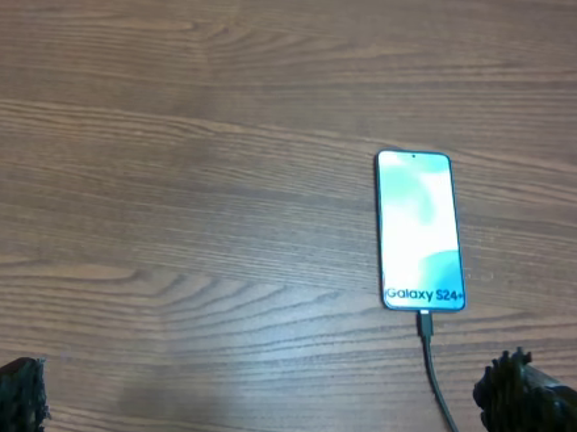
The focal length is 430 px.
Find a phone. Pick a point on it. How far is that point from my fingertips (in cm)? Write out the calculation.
Where the fingertips would meet: at (246, 382), depth ~ 9.5 cm
Phone: at (423, 285), depth ~ 38.6 cm
Ahead = object depth - fingertip depth = 38.6 - 9.5 = 29.1 cm
Right of the fingertips ~ 15.7 cm
Down from the fingertips ~ 1.5 cm
Straight-line distance = sqrt(ahead**2 + right**2 + down**2) = sqrt(29.1**2 + 15.7**2 + 1.5**2) = 33.1 cm
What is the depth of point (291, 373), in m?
0.363
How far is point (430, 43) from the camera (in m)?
0.480
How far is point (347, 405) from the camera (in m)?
0.358
